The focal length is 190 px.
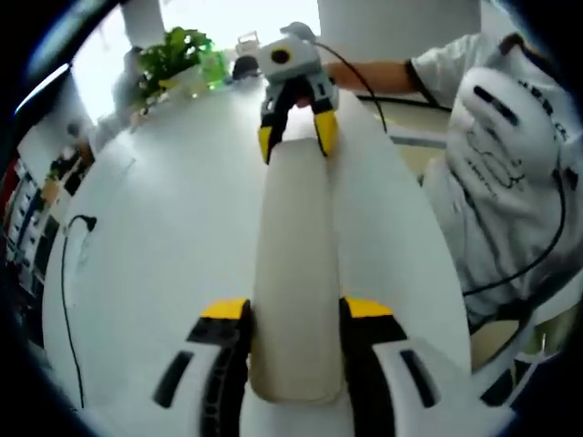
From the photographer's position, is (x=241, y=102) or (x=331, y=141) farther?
(x=241, y=102)

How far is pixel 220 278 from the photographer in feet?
0.514

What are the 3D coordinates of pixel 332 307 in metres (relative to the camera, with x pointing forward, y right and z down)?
(0.098, 0.020, 0.051)

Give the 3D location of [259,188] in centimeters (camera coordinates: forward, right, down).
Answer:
(21.3, -4.3, -3.2)

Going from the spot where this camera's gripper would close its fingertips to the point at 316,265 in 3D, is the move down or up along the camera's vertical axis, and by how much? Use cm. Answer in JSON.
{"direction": "up", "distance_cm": 2.1}

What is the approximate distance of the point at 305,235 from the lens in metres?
0.125

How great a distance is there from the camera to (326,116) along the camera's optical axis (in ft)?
0.590

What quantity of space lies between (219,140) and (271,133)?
14.4 centimetres

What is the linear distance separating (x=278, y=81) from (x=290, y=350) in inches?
11.59

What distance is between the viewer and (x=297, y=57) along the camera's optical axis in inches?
6.84

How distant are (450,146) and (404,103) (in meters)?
2.475

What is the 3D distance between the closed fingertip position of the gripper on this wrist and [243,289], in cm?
5.1

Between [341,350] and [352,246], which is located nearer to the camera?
[341,350]

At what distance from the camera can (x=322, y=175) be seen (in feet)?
0.543

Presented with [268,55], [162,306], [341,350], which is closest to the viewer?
[341,350]

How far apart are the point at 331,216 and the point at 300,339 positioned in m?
0.091

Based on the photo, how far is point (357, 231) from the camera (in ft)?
0.552

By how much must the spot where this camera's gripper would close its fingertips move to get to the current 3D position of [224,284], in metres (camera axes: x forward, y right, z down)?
(0.029, -0.062, 0.009)

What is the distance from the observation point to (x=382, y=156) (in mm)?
224

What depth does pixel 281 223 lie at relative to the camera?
0.437 feet

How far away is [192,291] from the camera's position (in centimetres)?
15.0

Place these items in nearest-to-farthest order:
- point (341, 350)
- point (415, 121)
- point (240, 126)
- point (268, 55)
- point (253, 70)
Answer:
point (341, 350)
point (268, 55)
point (240, 126)
point (253, 70)
point (415, 121)

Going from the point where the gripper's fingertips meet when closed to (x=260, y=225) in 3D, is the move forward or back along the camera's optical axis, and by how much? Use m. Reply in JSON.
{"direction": "forward", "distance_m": 0.019}

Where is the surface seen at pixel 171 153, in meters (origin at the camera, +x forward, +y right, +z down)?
(0.307, -0.251, -0.127)

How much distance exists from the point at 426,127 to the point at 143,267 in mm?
2320

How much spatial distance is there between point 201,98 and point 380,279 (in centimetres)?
72.2

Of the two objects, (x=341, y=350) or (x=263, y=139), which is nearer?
(x=341, y=350)
